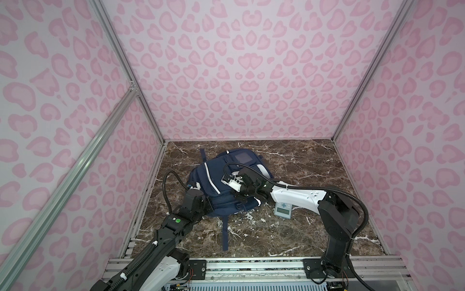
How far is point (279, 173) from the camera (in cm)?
106.1
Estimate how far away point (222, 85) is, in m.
0.985
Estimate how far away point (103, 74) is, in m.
0.758
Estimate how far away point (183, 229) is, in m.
0.570
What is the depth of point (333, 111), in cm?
110.9
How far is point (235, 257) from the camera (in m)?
0.786
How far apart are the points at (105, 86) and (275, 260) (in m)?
1.037
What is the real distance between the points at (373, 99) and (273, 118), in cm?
51.9
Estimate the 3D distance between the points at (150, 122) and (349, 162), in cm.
125.6
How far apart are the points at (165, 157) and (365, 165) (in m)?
1.172
